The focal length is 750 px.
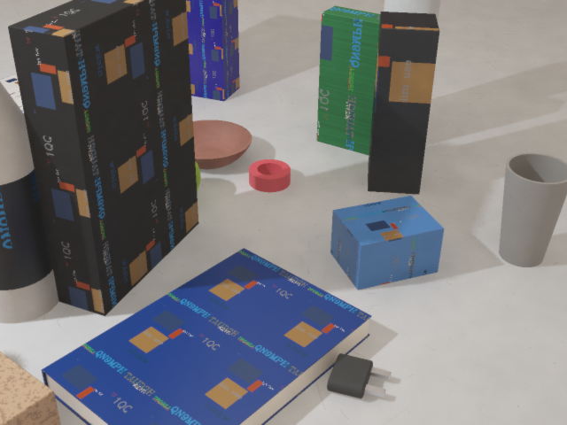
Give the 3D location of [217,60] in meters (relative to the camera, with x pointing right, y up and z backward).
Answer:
(-0.101, 0.232, -1.142)

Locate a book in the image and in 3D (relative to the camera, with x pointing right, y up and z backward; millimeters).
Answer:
(211, 351), at (-63, -121, -653)

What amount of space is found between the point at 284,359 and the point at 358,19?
0.483 m

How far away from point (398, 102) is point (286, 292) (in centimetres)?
28.7

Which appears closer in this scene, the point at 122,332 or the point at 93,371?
the point at 93,371

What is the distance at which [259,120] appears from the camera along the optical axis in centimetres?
111.5

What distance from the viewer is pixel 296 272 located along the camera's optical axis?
0.793 m

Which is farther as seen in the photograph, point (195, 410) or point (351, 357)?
point (351, 357)

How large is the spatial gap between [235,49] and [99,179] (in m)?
0.560

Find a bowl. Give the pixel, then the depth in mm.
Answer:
[219, 142], 1034 mm

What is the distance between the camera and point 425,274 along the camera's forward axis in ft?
2.590

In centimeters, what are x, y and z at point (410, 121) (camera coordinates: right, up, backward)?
(15.1, 10.8, -88.4)

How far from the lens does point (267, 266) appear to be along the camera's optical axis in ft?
2.492

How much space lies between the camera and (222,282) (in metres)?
0.736

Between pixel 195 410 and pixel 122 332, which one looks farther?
pixel 122 332

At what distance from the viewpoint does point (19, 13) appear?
1.541 metres

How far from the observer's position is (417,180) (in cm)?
92.4

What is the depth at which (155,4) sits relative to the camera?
686 mm

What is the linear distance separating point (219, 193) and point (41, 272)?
0.280 meters

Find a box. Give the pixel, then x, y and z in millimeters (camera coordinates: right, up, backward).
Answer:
(109, 139), at (-155, 65, -668)
